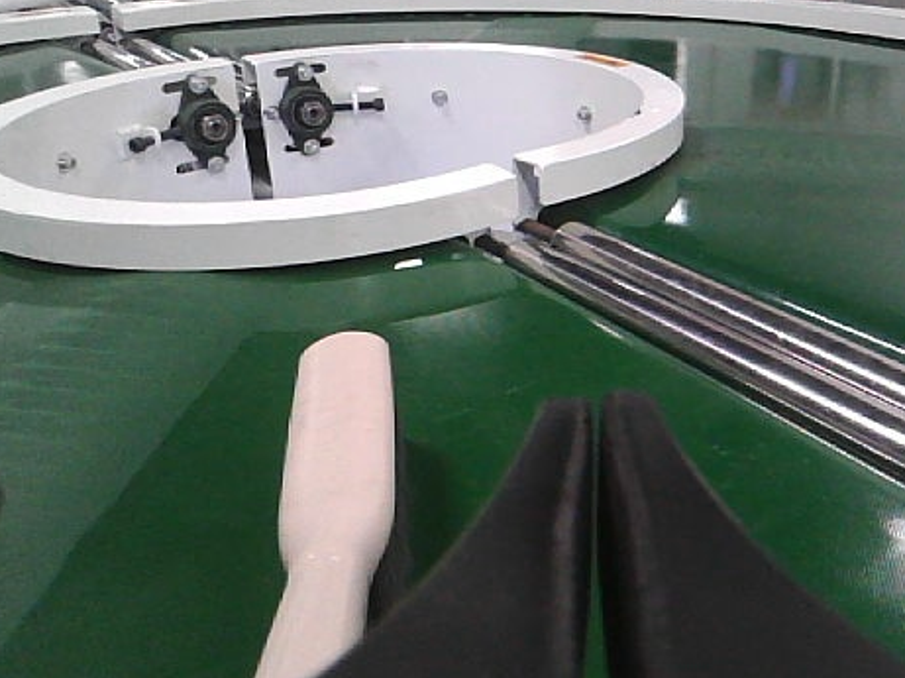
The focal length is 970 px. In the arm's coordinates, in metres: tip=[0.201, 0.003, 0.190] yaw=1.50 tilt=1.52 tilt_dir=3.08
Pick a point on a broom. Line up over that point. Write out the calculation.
Broom: pixel (334, 472)
Going straight down, the gripper lands: below the image
Error right in the image ≈ -0.080 m
Error up in the image ≈ 0.164 m
Image right, in the arm's axes = (cos(yaw), sin(yaw)) = (cos(1.50), sin(1.50)) = (0.071, 0.997)
Image up, in the arm's axes = (-sin(yaw), cos(yaw)) = (-0.997, 0.071)
Move = error right * image right + error up * image up = -0.080 * (0.071, 0.997) + 0.164 * (-0.997, 0.071) = (-0.169, -0.068) m
Target = tip + move = (0.201, 0.003) + (-0.169, -0.068) = (0.032, -0.065) m
Length of the move = sqrt((-0.169)^2 + (-0.068)^2) = 0.182 m
Lined up before moving (within 0.02 m)? 0.182 >= 0.02, so no
